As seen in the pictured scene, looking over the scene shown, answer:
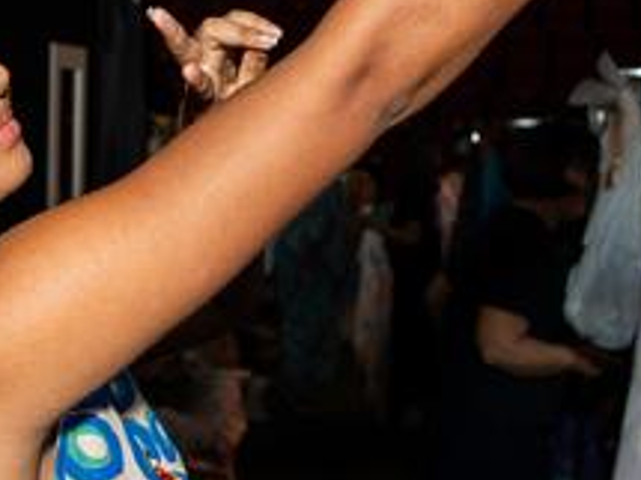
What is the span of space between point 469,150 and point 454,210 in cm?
31

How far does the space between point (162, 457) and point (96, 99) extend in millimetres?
4615

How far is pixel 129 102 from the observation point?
6.21m

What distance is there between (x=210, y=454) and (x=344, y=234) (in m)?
5.61

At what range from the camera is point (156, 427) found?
50.3 inches

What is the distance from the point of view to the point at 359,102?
0.87 meters

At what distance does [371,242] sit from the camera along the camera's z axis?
8.62 meters

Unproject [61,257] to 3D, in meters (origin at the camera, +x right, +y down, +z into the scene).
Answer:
(-0.15, 0.01, 0.88)

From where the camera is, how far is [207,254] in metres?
0.88

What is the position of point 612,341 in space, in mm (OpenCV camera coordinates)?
(678, 234, 3850)

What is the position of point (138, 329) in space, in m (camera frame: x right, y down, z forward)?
(-0.10, 0.05, 0.89)

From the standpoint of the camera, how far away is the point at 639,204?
413 cm

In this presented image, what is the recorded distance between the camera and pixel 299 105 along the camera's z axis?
0.85 meters

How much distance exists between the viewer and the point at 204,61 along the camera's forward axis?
1455 mm

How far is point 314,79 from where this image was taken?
2.78ft

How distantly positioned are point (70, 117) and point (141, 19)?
4.76 ft
